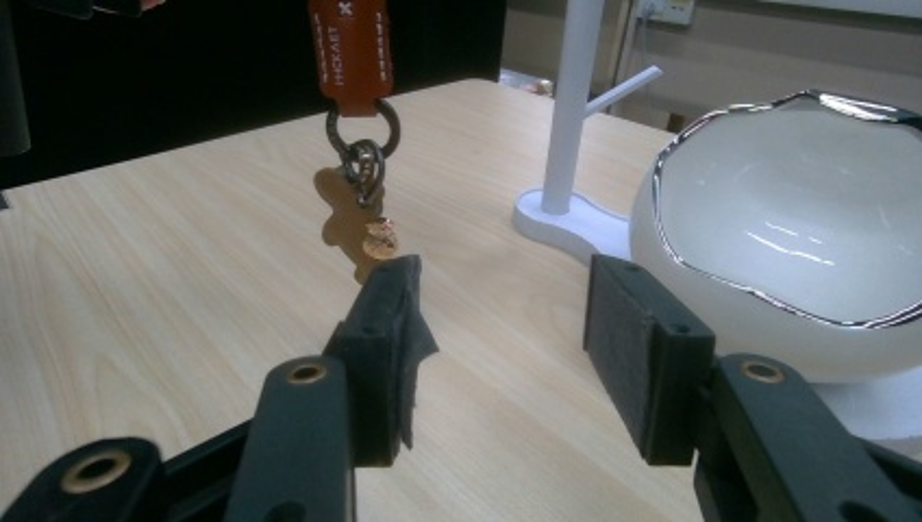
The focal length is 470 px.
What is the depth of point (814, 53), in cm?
131.1
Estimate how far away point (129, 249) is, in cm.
30.4
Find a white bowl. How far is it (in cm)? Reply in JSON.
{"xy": [777, 218], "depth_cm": 24.4}
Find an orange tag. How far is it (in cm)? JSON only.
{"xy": [351, 27], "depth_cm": 14.6}
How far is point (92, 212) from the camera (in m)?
0.337
